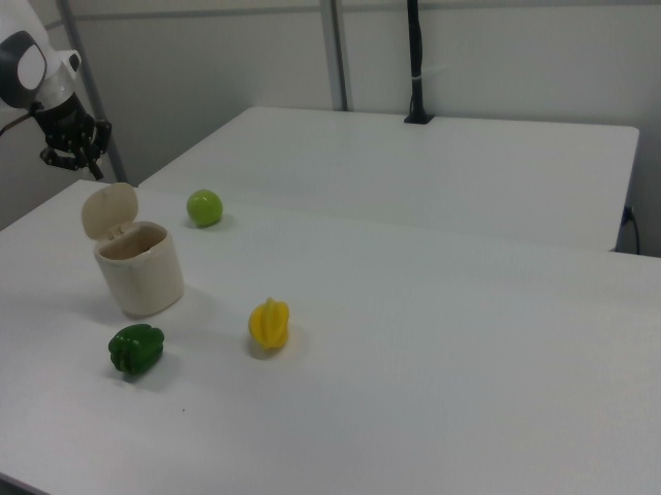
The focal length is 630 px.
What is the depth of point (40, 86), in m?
0.938
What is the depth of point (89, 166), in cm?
110.2
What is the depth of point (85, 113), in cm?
103.4
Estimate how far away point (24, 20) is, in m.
0.877
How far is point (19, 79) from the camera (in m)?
0.841
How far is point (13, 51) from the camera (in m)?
0.837
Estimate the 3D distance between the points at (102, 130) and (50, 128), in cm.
9.7
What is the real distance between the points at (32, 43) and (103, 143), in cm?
24.8
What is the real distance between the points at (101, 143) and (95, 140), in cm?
2.0
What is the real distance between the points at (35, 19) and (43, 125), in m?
0.171
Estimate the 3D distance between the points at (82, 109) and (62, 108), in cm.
4.2
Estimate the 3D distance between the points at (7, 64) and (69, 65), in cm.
17.5
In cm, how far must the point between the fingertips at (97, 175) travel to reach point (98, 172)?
1.8
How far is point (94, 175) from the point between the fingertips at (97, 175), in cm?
1.8
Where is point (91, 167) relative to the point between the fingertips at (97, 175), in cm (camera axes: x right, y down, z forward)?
0.1, -1.1, -3.1
